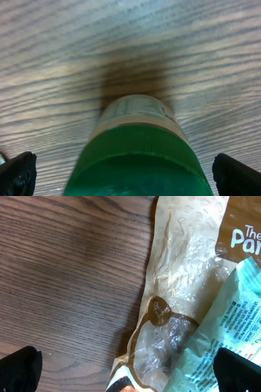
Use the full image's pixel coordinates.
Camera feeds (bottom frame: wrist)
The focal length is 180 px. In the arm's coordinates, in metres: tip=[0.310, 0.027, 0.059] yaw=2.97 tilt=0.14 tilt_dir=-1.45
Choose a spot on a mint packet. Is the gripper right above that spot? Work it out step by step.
Mint packet: pixel (253, 321)
Spot straight below the gripper: (125, 308)
Offset right in the picture ≈ 0.067 m
Offset up in the picture ≈ 0.022 m (measured parallel to the ground, though from here the point appears below the landing spot)
Picture right, in the arm's axes = (cos(yaw), sin(yaw)) = (cos(2.97), sin(2.97)) = (-0.985, 0.171)
Picture up, in the arm's axes = (-sin(yaw), cos(yaw)) = (-0.171, -0.985)
Move = offset right × picture right + offset up × picture up = 0.067 × (-0.985, 0.171) + 0.022 × (-0.171, -0.985) = (-0.070, -0.010) m
Goal = tip + move = (0.310, 0.027) + (-0.070, -0.010) = (0.240, 0.017) m
Distance to move = √((-0.070)² + (-0.010)²) = 0.071 m
Lined up (within 0.02 m)? 0.071 ≥ 0.02, so no
